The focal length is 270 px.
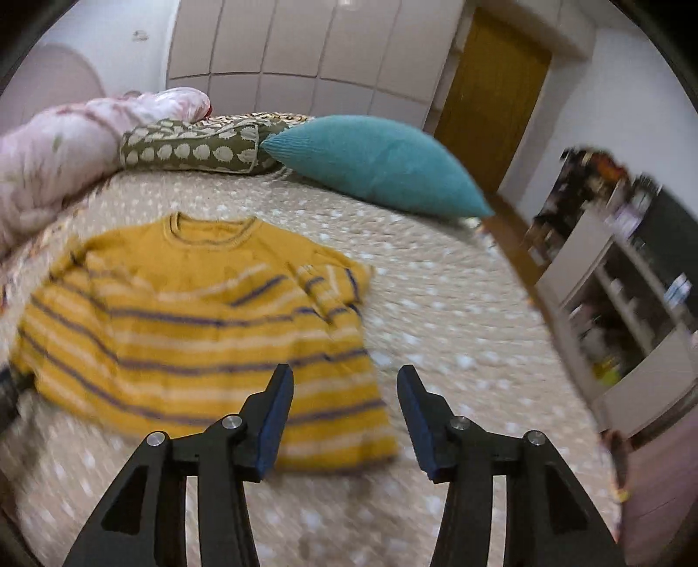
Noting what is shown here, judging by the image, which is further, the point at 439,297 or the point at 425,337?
the point at 439,297

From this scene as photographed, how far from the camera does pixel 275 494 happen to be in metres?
0.15

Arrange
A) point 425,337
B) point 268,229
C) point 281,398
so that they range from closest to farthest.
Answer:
point 281,398 < point 425,337 < point 268,229

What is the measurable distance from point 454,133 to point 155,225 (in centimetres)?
280.3

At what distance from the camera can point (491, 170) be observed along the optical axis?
8.064ft

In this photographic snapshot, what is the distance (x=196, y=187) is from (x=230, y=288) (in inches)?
13.31

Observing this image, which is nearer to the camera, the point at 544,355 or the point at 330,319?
the point at 330,319

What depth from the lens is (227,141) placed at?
41.3 cm

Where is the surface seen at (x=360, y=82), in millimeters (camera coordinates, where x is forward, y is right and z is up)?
(1462, 117, 1578)

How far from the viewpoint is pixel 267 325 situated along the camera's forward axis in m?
0.21

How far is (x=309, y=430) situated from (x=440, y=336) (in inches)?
7.32

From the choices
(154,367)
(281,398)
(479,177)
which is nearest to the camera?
(281,398)

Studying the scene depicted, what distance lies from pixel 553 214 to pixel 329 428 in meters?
2.35

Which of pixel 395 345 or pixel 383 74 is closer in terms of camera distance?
pixel 395 345

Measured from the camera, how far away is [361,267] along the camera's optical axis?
1.042 ft

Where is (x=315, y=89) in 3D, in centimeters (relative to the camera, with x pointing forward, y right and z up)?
(149.8, -20.9, 153.2)

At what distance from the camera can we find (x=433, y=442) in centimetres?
7.1

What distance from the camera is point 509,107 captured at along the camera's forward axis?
6.009 ft

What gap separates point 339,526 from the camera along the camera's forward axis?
0.14 metres

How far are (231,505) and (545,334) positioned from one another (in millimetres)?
452

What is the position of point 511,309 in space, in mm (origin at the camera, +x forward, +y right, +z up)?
(354, 255, -13)

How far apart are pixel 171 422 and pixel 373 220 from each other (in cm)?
37.7

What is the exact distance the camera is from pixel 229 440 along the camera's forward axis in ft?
0.22
